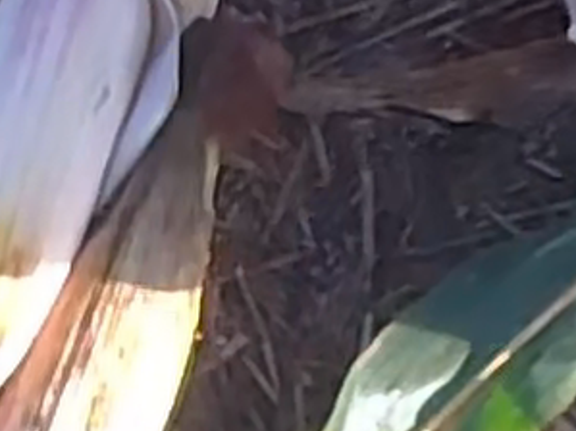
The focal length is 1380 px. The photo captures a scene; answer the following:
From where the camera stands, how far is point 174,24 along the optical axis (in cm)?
56.0

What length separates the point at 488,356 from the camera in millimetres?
545

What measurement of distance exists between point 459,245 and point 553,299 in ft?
0.164

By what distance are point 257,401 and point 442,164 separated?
0.127 meters

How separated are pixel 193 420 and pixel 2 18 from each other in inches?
7.10

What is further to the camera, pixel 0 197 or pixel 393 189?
pixel 393 189

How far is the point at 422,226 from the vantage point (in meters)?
0.583

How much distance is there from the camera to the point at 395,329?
54.2 centimetres

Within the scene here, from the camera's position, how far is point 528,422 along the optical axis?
1.716 feet

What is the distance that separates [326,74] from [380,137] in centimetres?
3.9

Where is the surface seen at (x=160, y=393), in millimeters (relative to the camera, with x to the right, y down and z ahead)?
(-48, 67, 520)

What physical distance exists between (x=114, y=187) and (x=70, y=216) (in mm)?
35

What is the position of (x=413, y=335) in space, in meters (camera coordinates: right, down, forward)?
(0.048, 0.046, 0.543)

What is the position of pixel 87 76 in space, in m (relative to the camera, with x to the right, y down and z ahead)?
(-0.077, -0.054, 0.528)

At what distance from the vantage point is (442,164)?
595 mm

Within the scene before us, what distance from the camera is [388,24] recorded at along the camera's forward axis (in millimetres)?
601

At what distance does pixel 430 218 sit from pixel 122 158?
0.431 feet

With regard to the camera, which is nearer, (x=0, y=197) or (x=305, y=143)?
(x=0, y=197)

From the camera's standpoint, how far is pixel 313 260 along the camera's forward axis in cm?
58.2

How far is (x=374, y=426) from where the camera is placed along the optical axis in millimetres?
534
